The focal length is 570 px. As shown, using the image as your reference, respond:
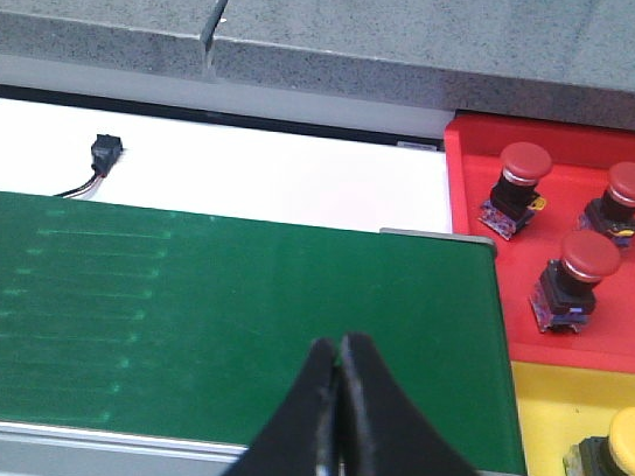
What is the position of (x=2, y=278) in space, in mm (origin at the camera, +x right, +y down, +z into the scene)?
(-179, 23, 338)

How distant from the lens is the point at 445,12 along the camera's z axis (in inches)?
20.86

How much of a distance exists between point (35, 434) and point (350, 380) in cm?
25.2

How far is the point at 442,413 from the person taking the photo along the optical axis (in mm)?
302

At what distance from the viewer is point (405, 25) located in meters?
0.51

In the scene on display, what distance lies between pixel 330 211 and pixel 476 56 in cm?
18.1

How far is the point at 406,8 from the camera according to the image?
0.53 metres

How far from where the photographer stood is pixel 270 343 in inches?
12.67

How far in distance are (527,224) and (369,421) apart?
0.43m

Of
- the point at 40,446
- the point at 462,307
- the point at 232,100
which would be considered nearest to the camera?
the point at 40,446

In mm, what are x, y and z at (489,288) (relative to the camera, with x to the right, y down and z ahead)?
(107, 32, 356)

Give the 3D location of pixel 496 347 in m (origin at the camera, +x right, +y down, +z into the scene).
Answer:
(0.103, 0.063, 0.331)

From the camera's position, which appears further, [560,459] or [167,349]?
[560,459]

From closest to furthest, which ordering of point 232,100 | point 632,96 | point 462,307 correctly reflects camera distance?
point 462,307, point 632,96, point 232,100

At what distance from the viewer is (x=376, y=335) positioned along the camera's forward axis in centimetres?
33.0

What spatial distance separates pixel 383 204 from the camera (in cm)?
49.4

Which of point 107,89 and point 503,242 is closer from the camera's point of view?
point 503,242

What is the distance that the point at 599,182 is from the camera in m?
0.53

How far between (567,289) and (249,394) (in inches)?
8.91

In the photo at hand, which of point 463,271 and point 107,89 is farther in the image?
point 107,89

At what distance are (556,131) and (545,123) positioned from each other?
12mm

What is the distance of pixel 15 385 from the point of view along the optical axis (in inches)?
11.71

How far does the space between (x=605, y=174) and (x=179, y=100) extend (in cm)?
40.6
